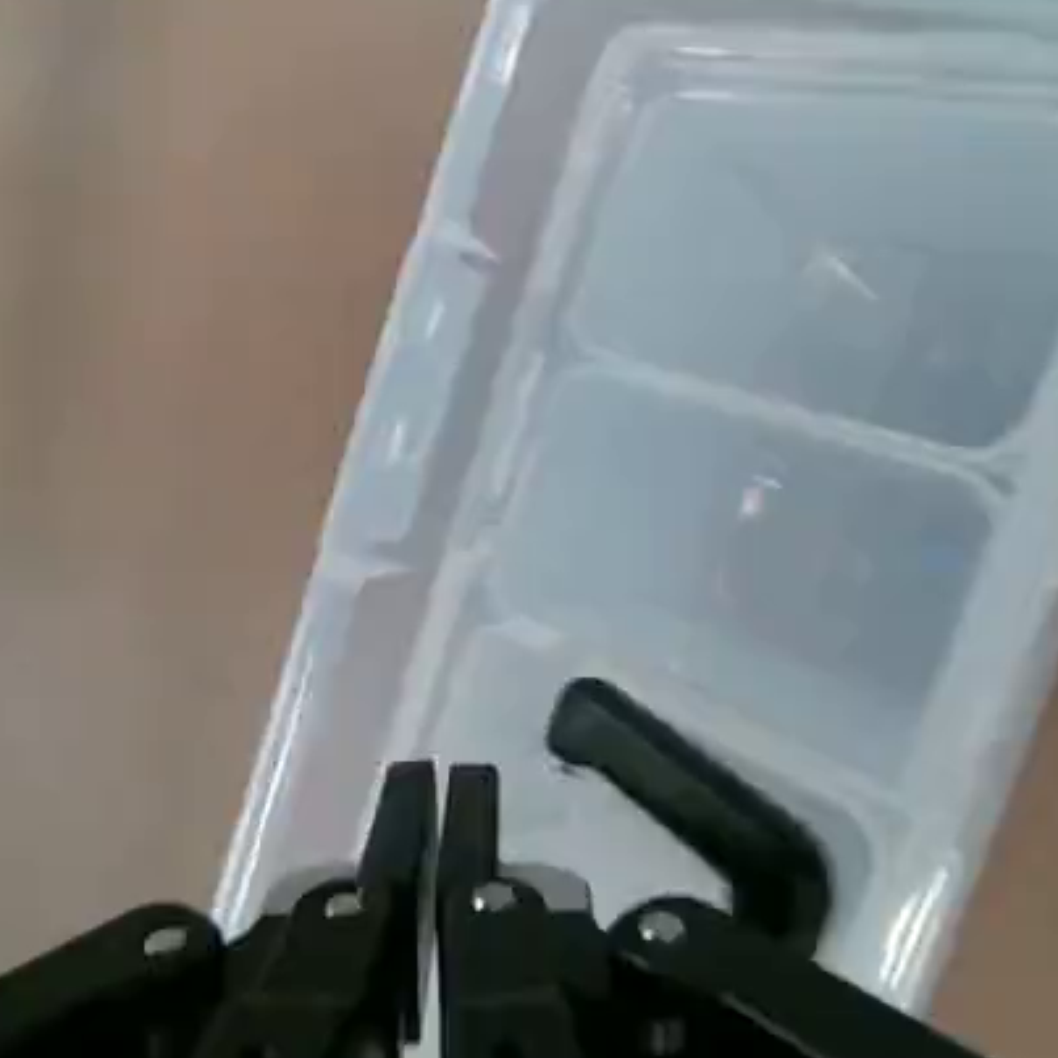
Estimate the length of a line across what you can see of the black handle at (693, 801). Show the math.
Real size ~ 5.3 cm
Edge pixels: (568, 689), (827, 923)
Size in pixels = sqrt((827 - 568)**2 + (923 - 689)**2) = 349 px
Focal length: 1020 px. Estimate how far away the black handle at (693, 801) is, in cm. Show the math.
Depth = focal length * real size / size in pixels = 1020 * 5.3 / 349 = 15.5 cm
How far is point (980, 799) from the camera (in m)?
0.225
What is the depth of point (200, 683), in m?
0.408
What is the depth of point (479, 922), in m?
0.104
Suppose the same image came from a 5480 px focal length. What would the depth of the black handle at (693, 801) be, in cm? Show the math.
Depth = focal length * real size / size in pixels = 5480 * 5.3 / 349 = 83.2 cm
